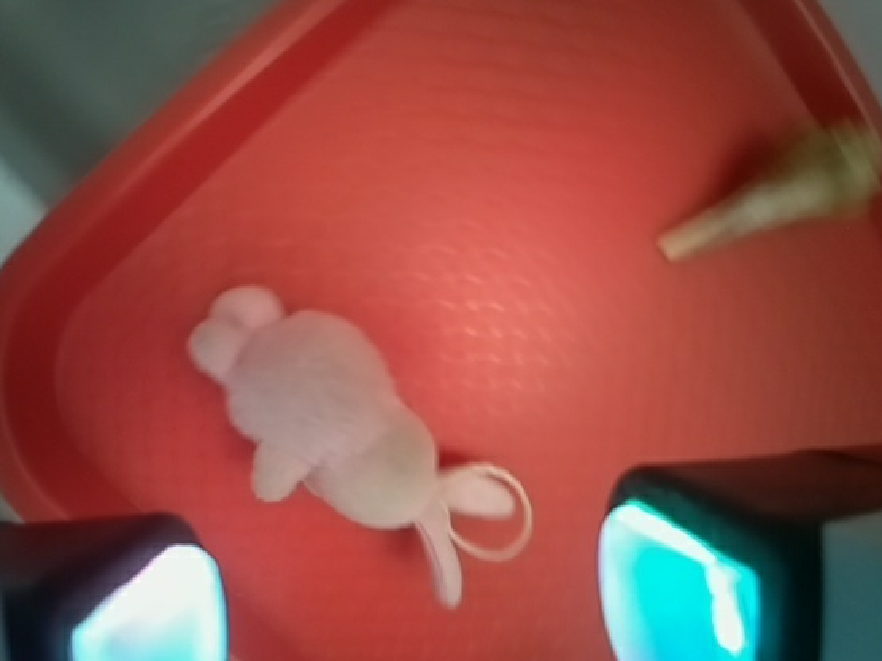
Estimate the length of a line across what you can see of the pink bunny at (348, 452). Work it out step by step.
Real size ≈ 9.4 cm
Opposite edges: (208, 317), (457, 556)
Size in the image = √((457 - 208)² + (556 - 317)²) = 345 px
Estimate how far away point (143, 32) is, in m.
0.14
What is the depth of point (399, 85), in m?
0.15
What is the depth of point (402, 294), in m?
0.16
